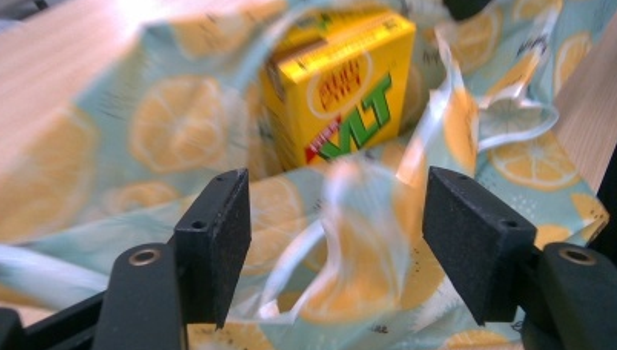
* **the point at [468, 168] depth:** 0.152 m.
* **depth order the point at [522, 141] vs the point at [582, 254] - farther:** The point at [522, 141].
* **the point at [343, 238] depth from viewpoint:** 0.143 m.
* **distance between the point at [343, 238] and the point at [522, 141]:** 0.124 m.
